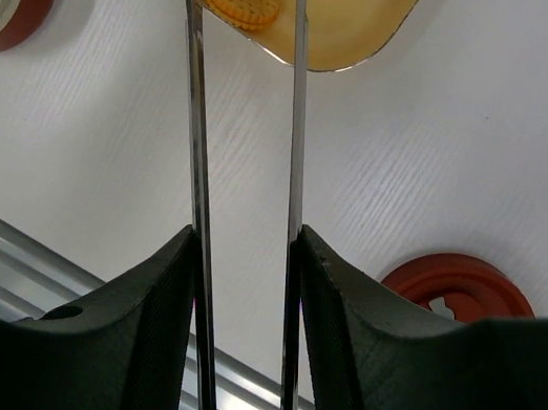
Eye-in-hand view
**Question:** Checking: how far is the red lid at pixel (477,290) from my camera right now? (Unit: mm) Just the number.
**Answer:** 283

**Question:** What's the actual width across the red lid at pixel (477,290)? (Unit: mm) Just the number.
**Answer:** 40

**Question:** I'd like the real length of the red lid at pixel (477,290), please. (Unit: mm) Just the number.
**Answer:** 93

